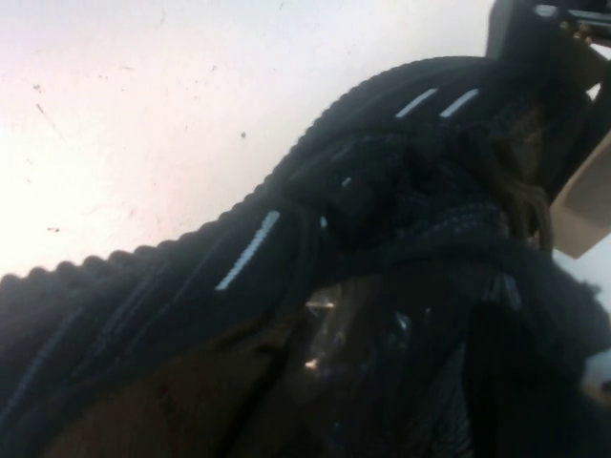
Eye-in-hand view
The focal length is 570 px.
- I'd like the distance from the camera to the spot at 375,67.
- ~453 millimetres.
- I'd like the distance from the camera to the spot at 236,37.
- ~394 millimetres.
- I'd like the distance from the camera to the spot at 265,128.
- ~405 millimetres.
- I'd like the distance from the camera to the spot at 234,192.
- ~393 millimetres.
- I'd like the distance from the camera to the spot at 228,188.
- ~391 millimetres.
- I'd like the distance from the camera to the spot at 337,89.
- ~435 millimetres.
